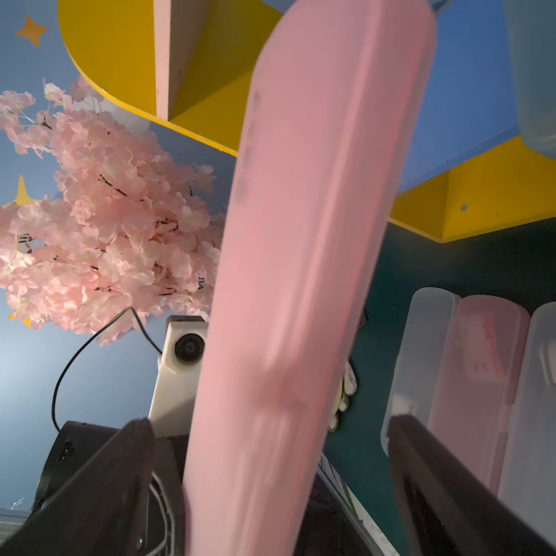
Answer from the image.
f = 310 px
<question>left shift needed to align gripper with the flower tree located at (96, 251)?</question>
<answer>yep</answer>
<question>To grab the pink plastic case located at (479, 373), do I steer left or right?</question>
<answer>right</answer>
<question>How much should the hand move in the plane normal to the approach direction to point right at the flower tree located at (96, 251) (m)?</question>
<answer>left 0.217 meters / down 0.081 meters</answer>
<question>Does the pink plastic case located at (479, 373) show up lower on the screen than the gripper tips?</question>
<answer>nope</answer>
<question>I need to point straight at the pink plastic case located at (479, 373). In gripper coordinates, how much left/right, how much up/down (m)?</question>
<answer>right 0.231 meters / down 0.161 meters</answer>
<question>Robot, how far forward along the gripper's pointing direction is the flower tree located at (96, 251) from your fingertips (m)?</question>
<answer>0.302 meters</answer>
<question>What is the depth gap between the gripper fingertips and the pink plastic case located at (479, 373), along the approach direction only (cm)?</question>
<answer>18.8 centimeters</answer>
